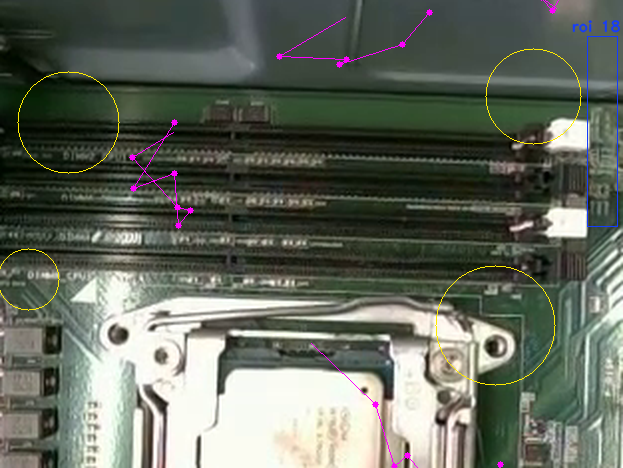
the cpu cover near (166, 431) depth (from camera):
7 inches
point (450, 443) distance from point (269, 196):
3 inches
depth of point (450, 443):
7 inches
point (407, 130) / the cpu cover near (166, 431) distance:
4 inches
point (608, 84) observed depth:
8 inches
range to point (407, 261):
8 inches
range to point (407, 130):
8 inches
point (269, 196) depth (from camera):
8 inches
